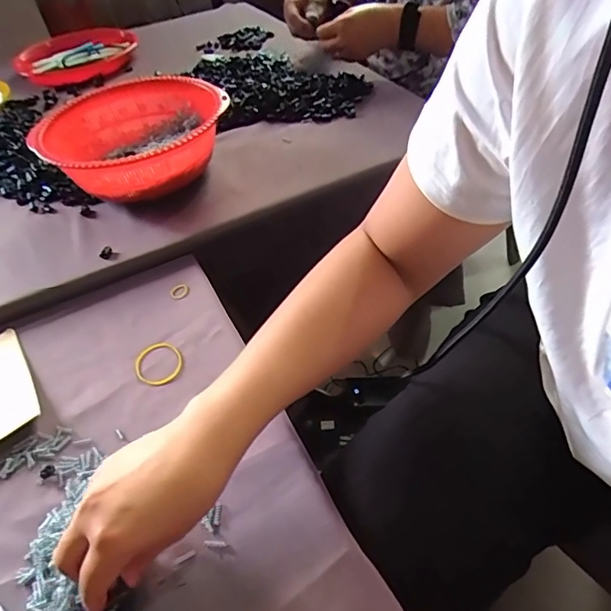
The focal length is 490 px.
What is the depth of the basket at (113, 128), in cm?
64.0
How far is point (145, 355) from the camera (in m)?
0.47
